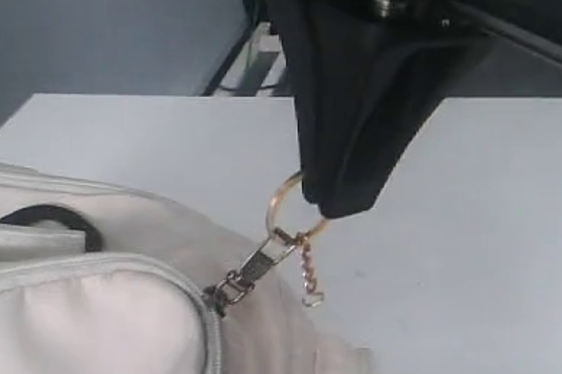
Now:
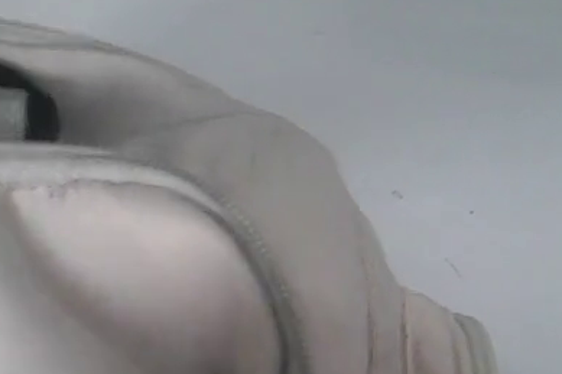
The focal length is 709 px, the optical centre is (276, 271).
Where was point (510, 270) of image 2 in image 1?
[443, 319]
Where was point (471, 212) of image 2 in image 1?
[415, 278]
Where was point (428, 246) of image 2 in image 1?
[381, 306]
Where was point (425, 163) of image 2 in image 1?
[381, 243]
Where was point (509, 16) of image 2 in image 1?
[449, 121]
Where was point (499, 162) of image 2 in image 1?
[438, 237]
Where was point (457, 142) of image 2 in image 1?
[406, 224]
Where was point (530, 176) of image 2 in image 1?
[462, 246]
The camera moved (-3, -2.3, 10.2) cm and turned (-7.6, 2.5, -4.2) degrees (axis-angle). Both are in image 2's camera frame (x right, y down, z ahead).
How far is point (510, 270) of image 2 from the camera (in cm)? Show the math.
Match in image 1: (443, 319)
Lens distortion: small
Corrected for the turn = (443, 319) rotated by (7.6, -2.5, 4.2) degrees = (410, 236)
Parallax in x = 410 - 510 = -100 px
Pixels from centre = 410 - 276 = 134 px
Depth = (focal length × move right - pixels from centre × move ahead) / parallax = (709 × (-3) - 134 × 10.2) / (-100) = (-2127 - 1366.8) / (-100) = -3493.8 / (-100) = 34.9 cm
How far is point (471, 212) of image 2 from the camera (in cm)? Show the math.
Match in image 1: (415, 278)
Lens distortion: small
Corrected for the turn = (415, 278) rotated by (7.6, -2.5, 4.2) degrees = (386, 193)
Parallax in x = 386 - 471 = -85 px
Pixels from centre = 386 - 276 = 110 px
Depth = (focal length × move right - pixels from centre × move ahead) / parallax = (709 × (-3) - 110 × 10.2) / (-85) = (-2127 - 1122) / (-85) = -3249 / (-85) = 38.2 cm
